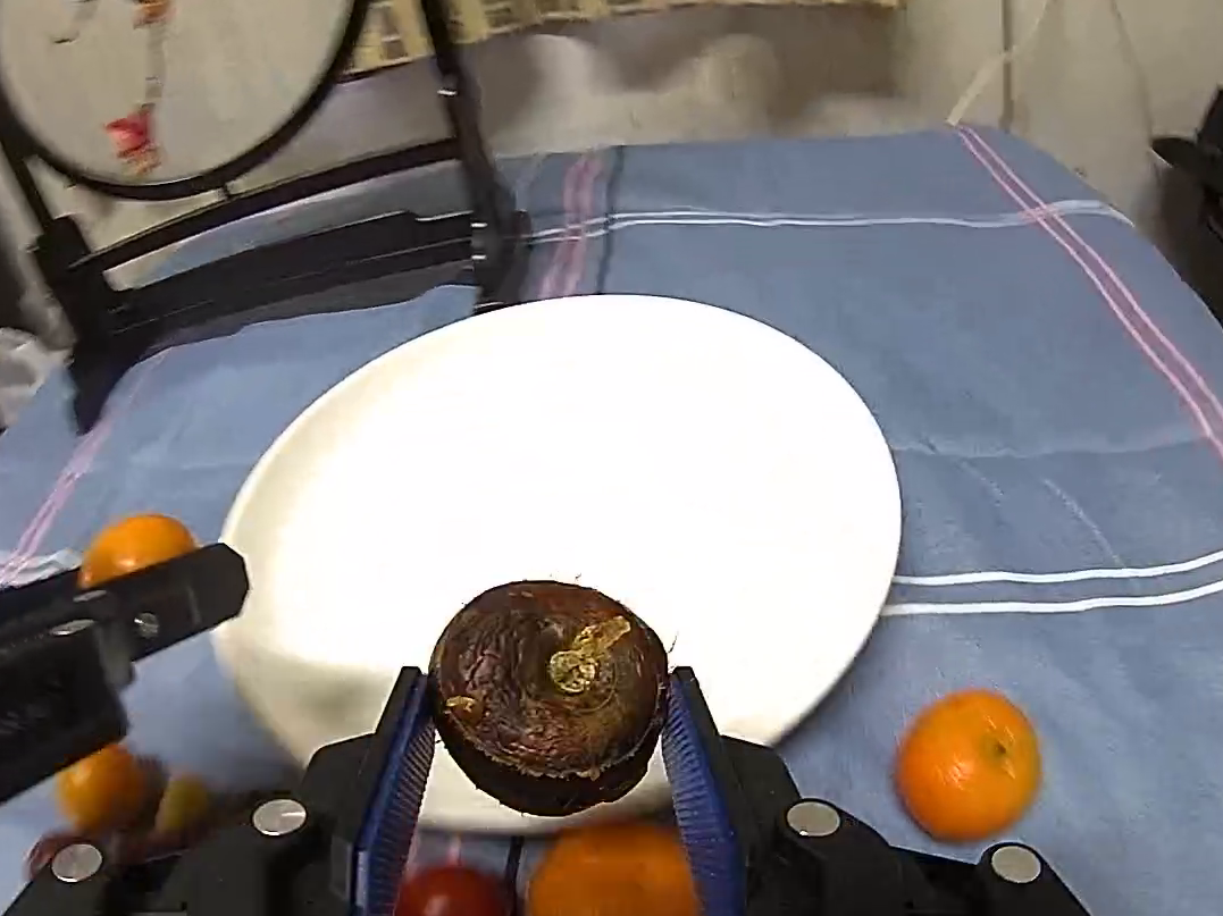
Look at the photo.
How broad is the dark brown mangosteen at <552, 697>? 3.8 centimeters
Which has more distance from the camera: the mandarin at <969, 765> or the dark brown mangosteen at <552, 697>? The mandarin
I need the actual distance from the mandarin at <969, 765> to the dark brown mangosteen at <552, 697>, not the on-screen one. 12.3 centimeters
